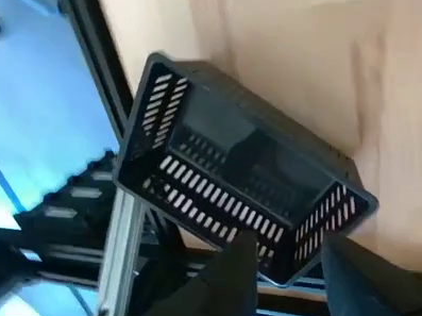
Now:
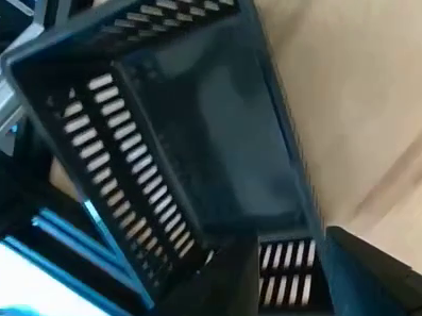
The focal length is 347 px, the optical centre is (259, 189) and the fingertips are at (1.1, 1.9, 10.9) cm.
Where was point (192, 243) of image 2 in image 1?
[282, 230]
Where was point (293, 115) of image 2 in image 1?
[272, 102]
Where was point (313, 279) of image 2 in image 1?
[354, 197]
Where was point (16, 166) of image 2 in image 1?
[164, 249]
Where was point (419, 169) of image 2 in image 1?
[373, 73]
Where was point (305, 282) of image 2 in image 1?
[351, 202]
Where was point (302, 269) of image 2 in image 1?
[343, 199]
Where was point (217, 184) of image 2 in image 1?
[275, 179]
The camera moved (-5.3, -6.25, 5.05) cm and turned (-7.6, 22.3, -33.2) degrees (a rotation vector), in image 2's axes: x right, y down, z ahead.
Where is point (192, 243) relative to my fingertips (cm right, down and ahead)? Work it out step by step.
In image 1: (282, 230)
Lens distortion: small
Without the rotation = (282, 230) rotated by (7.6, -22.3, 33.2) degrees = (136, 153)
Disparity in y = 153 - 243 = -90 px
Pixels from centre = 153 - 189 = -36 px
Depth = (focal length × move down - pixels from centre × move ahead) / disparity = (347 × (-6.25) - (-36) × 5.05) / (-90) = (-2168.75 - (-181.8)) / (-90) = -1986.95 / (-90) = 22.1 cm
Right of the camera = (x - centre x) × depth / focal length = (192 - 259) × 22.1 / 347 = -4.3 cm
Down from the camera = (y - centre y) × depth / focal length = (243 - 189) × 22.1 / 347 = 3.4 cm
From the fingertips = (right, down, depth) - fingertips = (-4.3, 3.4, 22.1) - (1.1, 1.9, 10.9) = (-5.4, 1.5, 11.2) cm
Would closing now pinch that exact spot? no
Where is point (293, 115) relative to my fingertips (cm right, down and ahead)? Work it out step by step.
In image 1: (272, 102)
Lens distortion: small
Without the rotation = (272, 102) rotated by (7.6, -22.3, 33.2) degrees = (202, 33)
Disparity in x = 202 - 293 = -91 px
Pixels from centre = 202 - 259 = -57 px
Depth = (focal length × move right - pixels from centre × move ahead) / disparity = (347 × (-5.3) - (-57) × 5.05) / (-91) = (-1839.1 - (-287.85)) / (-91) = -1551.25 / (-91) = 17.0 cm
Right of the camera = (x - centre x) × depth / focal length = (293 - 259) × 17.0 / 347 = 1.7 cm
Down from the camera = (y - centre y) × depth / focal length = (115 - 189) × 17.0 / 347 = -3.6 cm
From the fingertips = (right, down, depth) - fingertips = (1.7, -3.6, 17.0) - (1.1, 1.9, 10.9) = (0.6, -5.5, 6.1) cm
Would closing now pinch that exact spot? no
